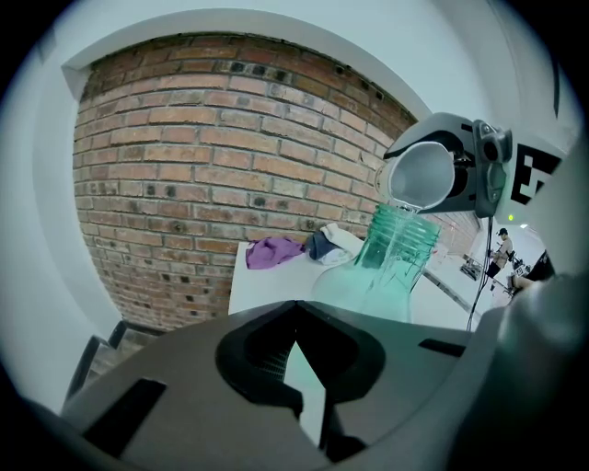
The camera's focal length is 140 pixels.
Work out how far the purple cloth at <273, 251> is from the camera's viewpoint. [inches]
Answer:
16 in
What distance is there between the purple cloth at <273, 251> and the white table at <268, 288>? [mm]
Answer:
122 mm
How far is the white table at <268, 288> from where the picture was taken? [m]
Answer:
0.31 m
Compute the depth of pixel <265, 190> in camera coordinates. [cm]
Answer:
42 cm
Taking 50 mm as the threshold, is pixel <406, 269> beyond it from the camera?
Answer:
yes
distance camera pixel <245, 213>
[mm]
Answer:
437 mm
